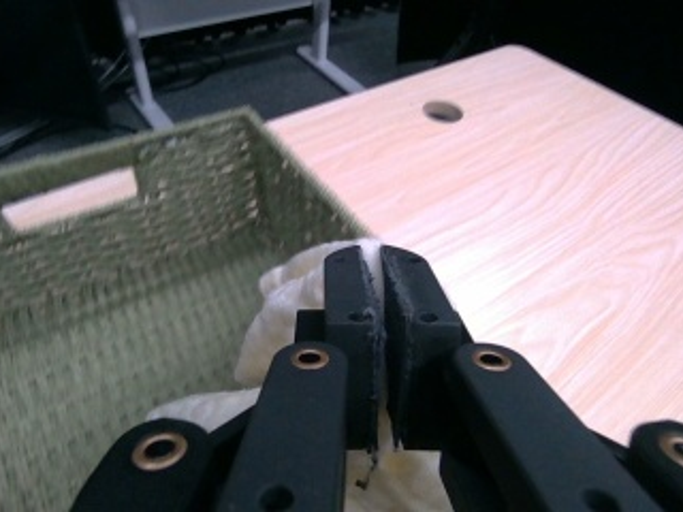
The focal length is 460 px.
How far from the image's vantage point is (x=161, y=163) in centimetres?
31.7

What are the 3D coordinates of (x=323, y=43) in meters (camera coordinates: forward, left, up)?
(1.929, 0.077, 0.887)

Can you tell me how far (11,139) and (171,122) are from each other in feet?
1.69

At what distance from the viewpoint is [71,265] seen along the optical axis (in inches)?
13.05

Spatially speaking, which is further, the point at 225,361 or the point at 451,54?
the point at 451,54

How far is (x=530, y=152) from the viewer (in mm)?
528

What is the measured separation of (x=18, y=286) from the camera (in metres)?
0.32

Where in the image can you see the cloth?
[291, 310]

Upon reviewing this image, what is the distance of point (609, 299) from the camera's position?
39.5 centimetres

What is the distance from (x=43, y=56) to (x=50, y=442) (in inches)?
54.67

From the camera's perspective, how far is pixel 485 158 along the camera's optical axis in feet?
1.68

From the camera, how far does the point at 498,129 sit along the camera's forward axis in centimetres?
55.3

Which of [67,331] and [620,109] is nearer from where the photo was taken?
[67,331]

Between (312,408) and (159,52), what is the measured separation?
2236mm

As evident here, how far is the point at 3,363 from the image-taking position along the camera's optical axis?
0.997 ft

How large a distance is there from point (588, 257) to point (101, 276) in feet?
1.37

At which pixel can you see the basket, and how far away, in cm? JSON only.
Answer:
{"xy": [39, 280], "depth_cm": 32.4}

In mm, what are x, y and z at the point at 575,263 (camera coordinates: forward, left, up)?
(419, -209, -7)

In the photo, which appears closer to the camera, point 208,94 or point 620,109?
point 620,109
